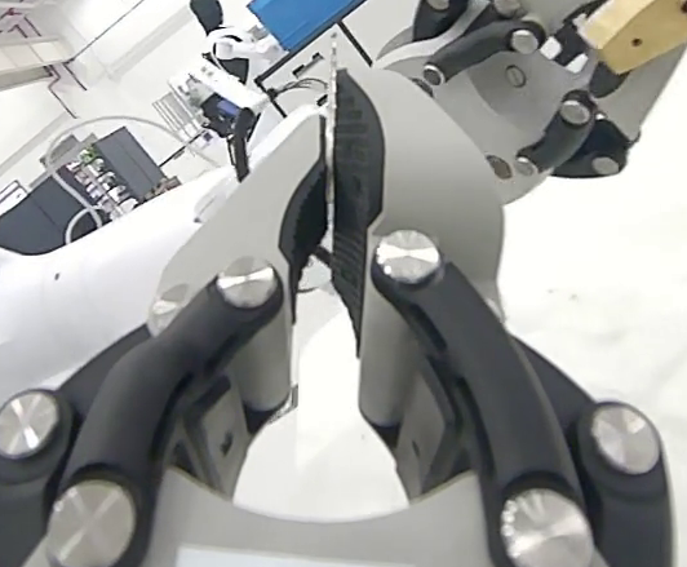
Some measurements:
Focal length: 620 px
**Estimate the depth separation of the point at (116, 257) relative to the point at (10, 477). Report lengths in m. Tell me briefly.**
The point at (116, 257) sits 0.32 meters further back.

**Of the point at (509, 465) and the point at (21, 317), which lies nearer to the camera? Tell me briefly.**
The point at (509, 465) is closer.

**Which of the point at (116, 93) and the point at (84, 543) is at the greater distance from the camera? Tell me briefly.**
Looks like the point at (116, 93).

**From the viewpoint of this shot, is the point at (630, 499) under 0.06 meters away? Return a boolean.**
False

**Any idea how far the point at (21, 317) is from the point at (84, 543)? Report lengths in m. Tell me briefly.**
Approximately 0.39 meters.

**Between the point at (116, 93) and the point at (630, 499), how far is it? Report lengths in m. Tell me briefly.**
My estimate is 6.85 meters.

